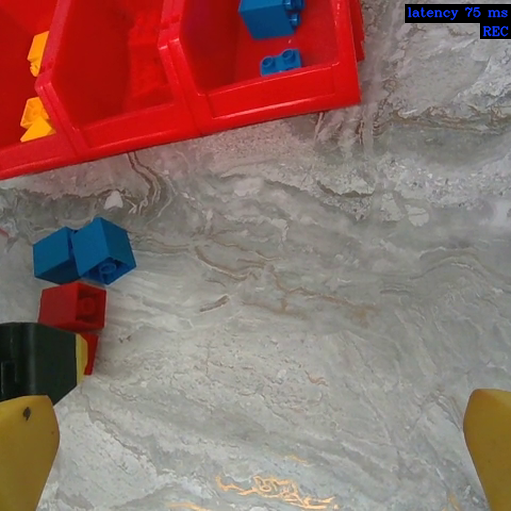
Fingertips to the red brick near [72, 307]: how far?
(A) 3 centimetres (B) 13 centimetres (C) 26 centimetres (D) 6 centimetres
C
